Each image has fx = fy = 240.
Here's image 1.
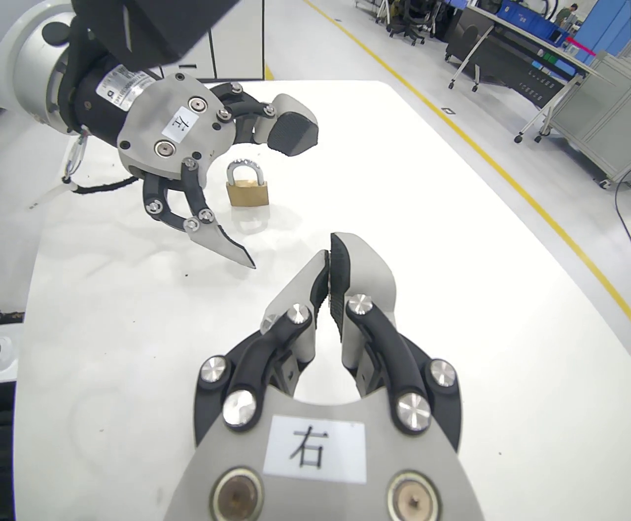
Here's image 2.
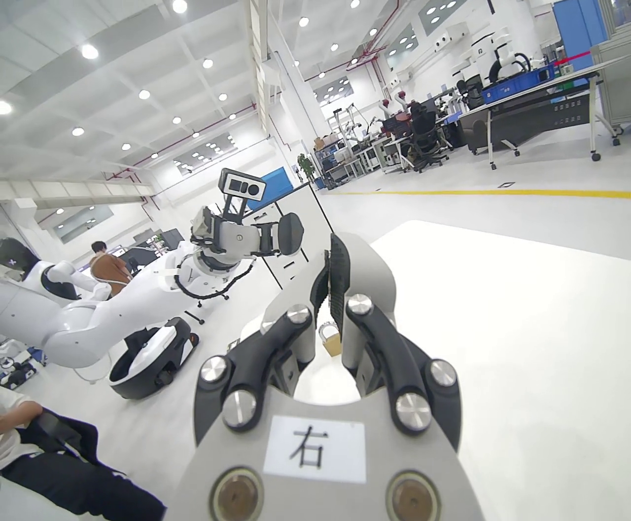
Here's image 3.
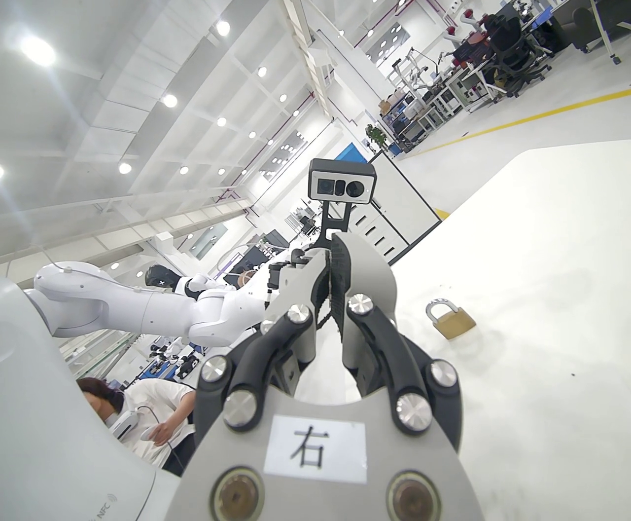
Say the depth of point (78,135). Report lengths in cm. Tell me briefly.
271.2 centimetres from the camera.

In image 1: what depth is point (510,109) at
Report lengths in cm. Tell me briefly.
It's 262.9 centimetres away.

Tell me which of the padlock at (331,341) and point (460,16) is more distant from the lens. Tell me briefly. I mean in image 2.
I think point (460,16).

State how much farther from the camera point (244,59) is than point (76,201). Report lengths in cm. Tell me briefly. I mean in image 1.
Around 181.4 centimetres, I think.

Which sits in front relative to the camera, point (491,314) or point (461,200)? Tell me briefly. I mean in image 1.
Looks like point (491,314).

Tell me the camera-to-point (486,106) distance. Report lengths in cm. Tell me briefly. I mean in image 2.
261.4 centimetres.

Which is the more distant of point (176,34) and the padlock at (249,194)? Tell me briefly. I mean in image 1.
That would be the padlock at (249,194).

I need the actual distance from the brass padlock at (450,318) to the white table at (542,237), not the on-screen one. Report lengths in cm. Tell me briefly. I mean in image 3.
Around 17.5 centimetres, point to point.

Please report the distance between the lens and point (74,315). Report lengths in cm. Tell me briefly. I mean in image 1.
Its depth is about 19.5 centimetres.

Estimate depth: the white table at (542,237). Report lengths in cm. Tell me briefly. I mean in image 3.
Its depth is about 31.3 centimetres.

